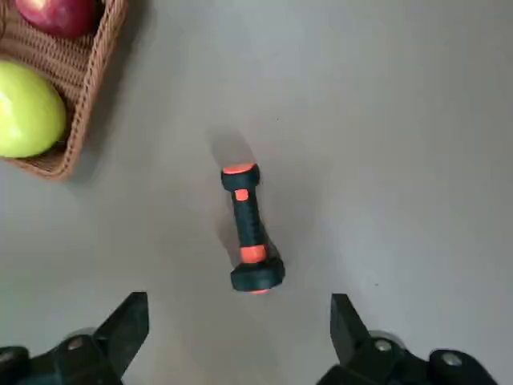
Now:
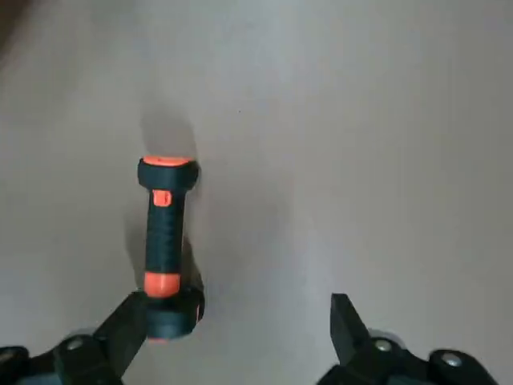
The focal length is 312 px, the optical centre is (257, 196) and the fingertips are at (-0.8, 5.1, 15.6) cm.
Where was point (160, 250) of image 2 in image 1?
[248, 230]
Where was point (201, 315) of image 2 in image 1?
[284, 273]
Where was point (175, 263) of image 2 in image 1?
[260, 238]
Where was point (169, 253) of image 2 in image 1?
[254, 232]
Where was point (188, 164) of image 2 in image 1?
[253, 168]
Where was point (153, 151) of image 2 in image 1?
[223, 163]
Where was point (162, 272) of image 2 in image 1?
[252, 245]
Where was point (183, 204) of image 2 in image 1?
[255, 197]
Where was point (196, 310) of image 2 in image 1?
[281, 268]
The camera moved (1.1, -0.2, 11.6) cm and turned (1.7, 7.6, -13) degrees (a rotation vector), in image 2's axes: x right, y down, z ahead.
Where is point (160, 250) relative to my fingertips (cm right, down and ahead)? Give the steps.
Match in image 1: (248, 230)
Lens distortion: small
Without the rotation = (248, 230) rotated by (-1.7, -7.6, 13) degrees = (198, 232)
Disparity in x = 198 - 160 = 38 px
Pixels from centre = 198 - 257 = -59 px
Depth = (focal length * move right - pixels from centre * move ahead) / disparity = (312 * 1.1 - (-59) * 11.6) / 38 = (343.2 - (-684.4)) / 38 = 1027.6 / 38 = 27.0 cm
Right of the camera = (x - centre x) * depth / focal length = (160 - 257) * 27.0 / 312 = -8.4 cm
Down from the camera = (y - centre y) * depth / focal length = (250 - 196) * 27.0 / 312 = 4.7 cm
From the fingertips = (right, down, depth) - fingertips = (-8.4, 4.7, 27.0) - (-0.8, 5.1, 15.6) = (-7.6, -0.4, 11.4) cm
Is that point where the fingertips would close? no
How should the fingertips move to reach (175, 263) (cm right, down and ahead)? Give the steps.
Match in image 1: (260, 238)
Lens distortion: small
Without the rotation = (260, 238) rotated by (-1.7, -7.6, 13) degrees = (208, 243)
Disparity in x = 208 - 175 = 33 px
Pixels from centre = 208 - 257 = -49 px
Depth = (focal length * move right - pixels from centre * move ahead) / disparity = (312 * 1.1 - (-49) * 11.6) / 33 = (343.2 - (-568.4)) / 33 = 911.6 / 33 = 27.6 cm
Right of the camera = (x - centre x) * depth / focal length = (175 - 257) * 27.6 / 312 = -7.3 cm
Down from the camera = (y - centre y) * depth / focal length = (263 - 196) * 27.6 / 312 = 5.9 cm
From the fingertips = (right, down, depth) - fingertips = (-7.3, 5.9, 27.6) - (-0.8, 5.1, 15.6) = (-6.5, 0.8, 12.0) cm
Is that point where the fingertips would close? no
